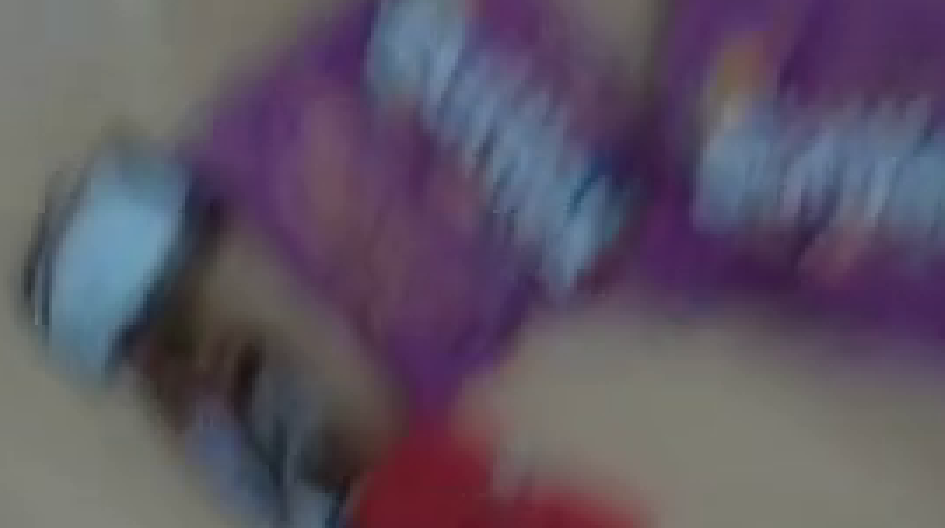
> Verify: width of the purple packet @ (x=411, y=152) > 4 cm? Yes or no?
Yes
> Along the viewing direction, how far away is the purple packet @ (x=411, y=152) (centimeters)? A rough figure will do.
21
